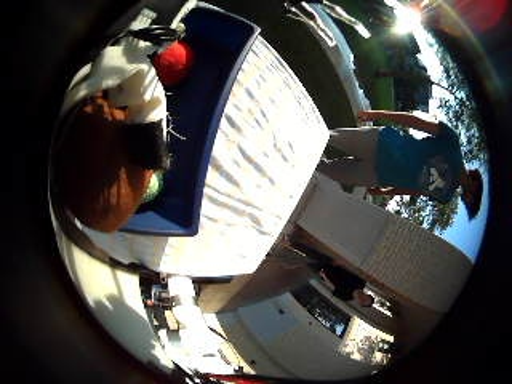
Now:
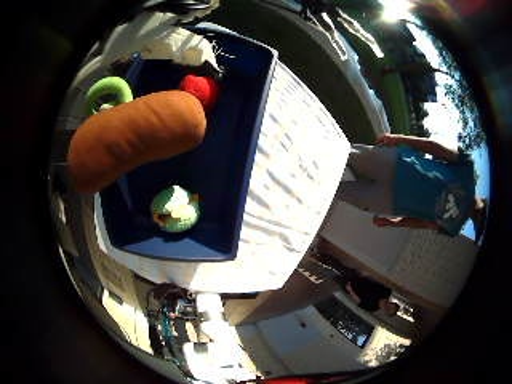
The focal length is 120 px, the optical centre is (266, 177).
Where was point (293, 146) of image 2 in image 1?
[268, 124]
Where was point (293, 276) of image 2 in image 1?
[267, 261]
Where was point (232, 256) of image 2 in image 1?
[193, 232]
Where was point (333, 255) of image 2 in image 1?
[307, 242]
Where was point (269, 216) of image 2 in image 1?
[239, 195]
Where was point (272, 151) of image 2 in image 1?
[246, 127]
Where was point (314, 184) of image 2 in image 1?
[288, 166]
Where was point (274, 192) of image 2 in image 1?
[245, 170]
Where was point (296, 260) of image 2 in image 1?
[268, 243]
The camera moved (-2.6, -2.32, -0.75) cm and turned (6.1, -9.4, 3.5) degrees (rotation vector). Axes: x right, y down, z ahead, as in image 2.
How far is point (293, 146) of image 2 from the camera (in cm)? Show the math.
In image 1: (268, 124)
Lens distortion: small
With the camera's turn undone = (268, 124) rotated by (-6.1, 9.4, -3.5) degrees = (285, 137)
Disparity in y = 137 − 146 = -9 px, too small to triangulate
Estimated depth ≈ 31.6 cm
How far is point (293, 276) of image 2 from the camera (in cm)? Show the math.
In image 1: (267, 261)
Lens distortion: too large to triangulate
Estimated depth ≈ 178.7 cm
